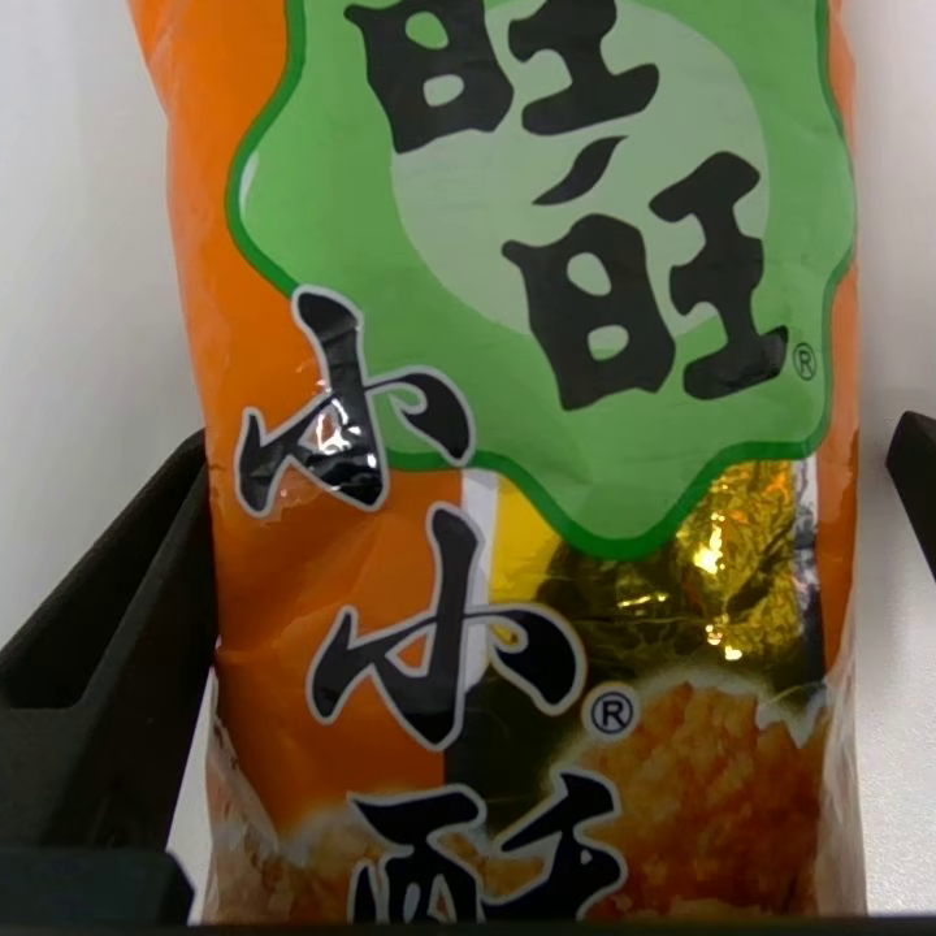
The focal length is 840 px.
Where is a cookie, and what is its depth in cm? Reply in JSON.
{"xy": [523, 455], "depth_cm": 8.4}
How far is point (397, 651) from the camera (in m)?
0.09
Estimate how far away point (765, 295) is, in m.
0.09
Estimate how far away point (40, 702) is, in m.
0.08
